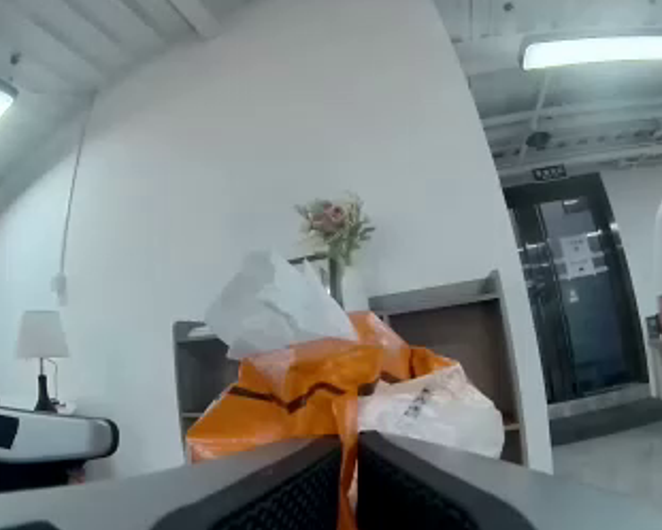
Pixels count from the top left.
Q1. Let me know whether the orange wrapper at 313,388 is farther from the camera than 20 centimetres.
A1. No.

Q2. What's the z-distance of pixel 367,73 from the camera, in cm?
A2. Approximately 104.1 centimetres.

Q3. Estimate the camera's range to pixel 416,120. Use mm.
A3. Approximately 935 millimetres.

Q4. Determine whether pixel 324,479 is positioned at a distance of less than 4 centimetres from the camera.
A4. No.

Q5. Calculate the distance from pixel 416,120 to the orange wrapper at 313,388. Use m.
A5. Approximately 0.993 metres.

